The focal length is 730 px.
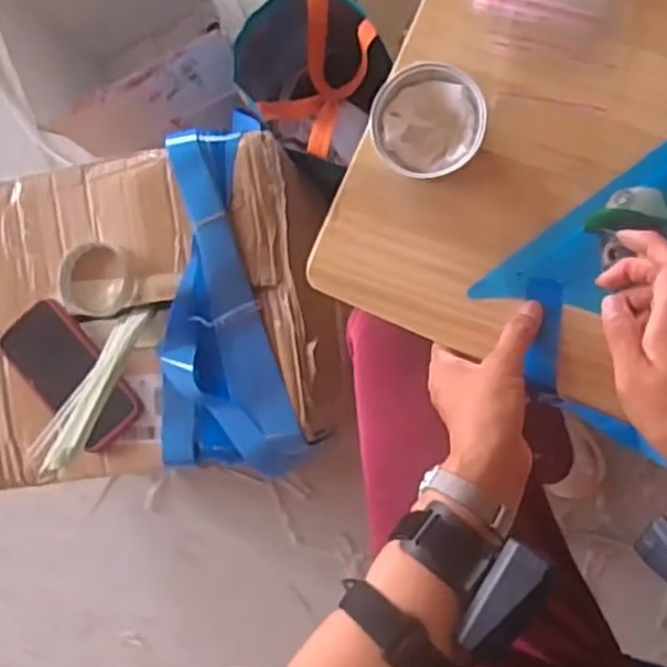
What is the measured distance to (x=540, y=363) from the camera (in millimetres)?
531

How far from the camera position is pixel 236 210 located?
80.8cm

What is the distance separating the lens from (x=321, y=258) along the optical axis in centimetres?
57.0

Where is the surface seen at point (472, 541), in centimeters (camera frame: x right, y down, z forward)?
(8.5, 12.6, 42.7)

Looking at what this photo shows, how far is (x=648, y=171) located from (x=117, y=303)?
578 millimetres

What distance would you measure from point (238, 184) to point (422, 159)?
0.321m

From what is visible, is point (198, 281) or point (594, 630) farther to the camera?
point (198, 281)

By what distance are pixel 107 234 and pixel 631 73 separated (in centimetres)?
58.2

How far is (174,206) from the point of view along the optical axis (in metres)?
0.832

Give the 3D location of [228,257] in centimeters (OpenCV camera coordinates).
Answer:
(-10.9, -8.2, 81.2)

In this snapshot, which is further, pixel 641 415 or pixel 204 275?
pixel 204 275

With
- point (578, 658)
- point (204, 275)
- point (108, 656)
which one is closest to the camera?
point (578, 658)

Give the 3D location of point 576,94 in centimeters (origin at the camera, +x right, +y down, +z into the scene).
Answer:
(18.5, -18.0, 53.6)

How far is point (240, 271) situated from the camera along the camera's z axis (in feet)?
2.664

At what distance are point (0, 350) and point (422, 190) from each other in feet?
1.864

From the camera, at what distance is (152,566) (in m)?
1.172

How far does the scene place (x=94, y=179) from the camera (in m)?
0.861

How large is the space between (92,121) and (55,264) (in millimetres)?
220

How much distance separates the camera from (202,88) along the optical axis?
3.197 ft

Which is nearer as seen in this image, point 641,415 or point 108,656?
point 641,415

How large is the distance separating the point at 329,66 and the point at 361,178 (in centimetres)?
50.5

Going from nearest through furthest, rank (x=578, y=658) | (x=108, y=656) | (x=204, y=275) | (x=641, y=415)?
(x=641, y=415) < (x=578, y=658) < (x=204, y=275) < (x=108, y=656)

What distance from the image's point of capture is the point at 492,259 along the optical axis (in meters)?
0.542
